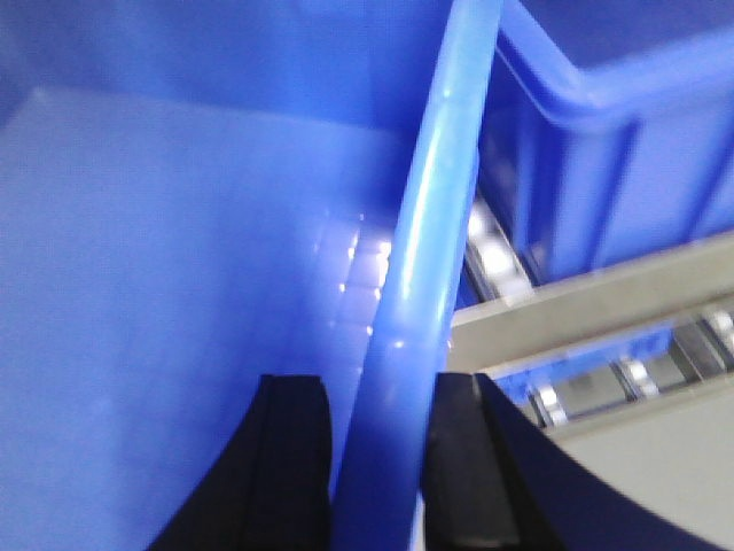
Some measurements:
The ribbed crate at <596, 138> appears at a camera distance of 0.271 m.
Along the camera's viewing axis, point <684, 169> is 0.307 m out.
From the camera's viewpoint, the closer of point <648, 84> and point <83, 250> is point <648, 84>.
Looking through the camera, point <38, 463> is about 0.271 m away.
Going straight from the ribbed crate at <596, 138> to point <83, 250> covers 0.284 m.
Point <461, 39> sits 0.181 m from the camera.
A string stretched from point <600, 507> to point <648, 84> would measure 0.217 m.
